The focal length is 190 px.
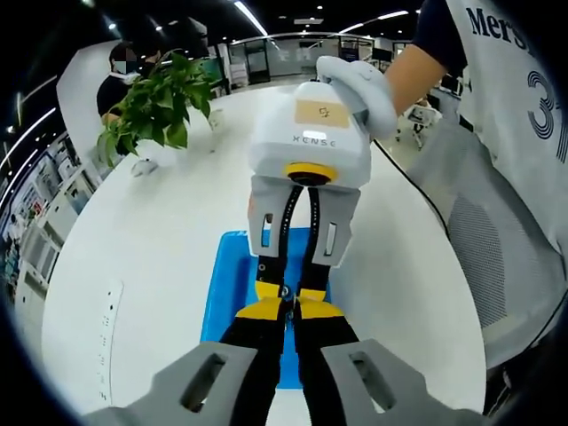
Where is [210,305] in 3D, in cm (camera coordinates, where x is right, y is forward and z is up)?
(-7.7, 16.1, -9.3)

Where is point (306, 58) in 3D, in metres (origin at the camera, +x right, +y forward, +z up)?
(0.605, 4.414, 4.944)

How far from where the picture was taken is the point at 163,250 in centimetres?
27.6

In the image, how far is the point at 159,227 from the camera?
31.7cm

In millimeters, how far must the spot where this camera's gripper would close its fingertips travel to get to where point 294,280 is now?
112

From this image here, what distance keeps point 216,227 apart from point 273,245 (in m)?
0.190

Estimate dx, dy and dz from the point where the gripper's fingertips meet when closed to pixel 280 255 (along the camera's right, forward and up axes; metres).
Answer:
(-0.009, 0.033, 0.025)

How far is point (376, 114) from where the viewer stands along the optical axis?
7.9 centimetres

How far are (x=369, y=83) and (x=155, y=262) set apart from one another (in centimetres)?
36.3

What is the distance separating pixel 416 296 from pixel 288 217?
19.9 centimetres

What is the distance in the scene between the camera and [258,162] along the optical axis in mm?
92

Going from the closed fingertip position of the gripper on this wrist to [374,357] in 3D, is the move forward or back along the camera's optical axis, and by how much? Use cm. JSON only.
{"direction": "back", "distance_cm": 7.1}

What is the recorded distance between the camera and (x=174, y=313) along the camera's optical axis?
0.198 meters

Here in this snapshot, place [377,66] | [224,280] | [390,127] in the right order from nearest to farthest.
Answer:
[390,127]
[224,280]
[377,66]

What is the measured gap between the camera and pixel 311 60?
4.466 m

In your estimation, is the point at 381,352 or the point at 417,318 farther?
the point at 417,318

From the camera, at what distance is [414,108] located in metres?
1.539

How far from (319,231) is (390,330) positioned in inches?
6.16

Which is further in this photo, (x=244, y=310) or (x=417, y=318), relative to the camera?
(x=417, y=318)

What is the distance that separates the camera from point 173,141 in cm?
39.1

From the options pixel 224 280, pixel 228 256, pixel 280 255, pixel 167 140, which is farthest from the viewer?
pixel 167 140

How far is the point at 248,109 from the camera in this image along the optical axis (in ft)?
2.664

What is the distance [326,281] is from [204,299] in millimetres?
171

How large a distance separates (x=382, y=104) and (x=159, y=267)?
1.151 ft

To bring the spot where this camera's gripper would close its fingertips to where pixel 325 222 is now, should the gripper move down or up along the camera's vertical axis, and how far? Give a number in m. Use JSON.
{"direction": "up", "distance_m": 0.052}

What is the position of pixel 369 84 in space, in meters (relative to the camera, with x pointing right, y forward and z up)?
(0.042, 0.073, 0.066)

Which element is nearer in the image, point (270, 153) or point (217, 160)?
point (270, 153)
